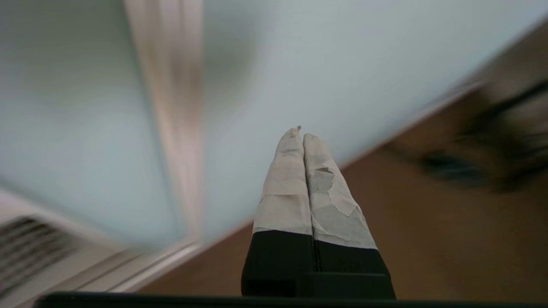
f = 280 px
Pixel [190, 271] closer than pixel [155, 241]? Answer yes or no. No
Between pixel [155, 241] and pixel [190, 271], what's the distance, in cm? About 32.0 centimetres apart.
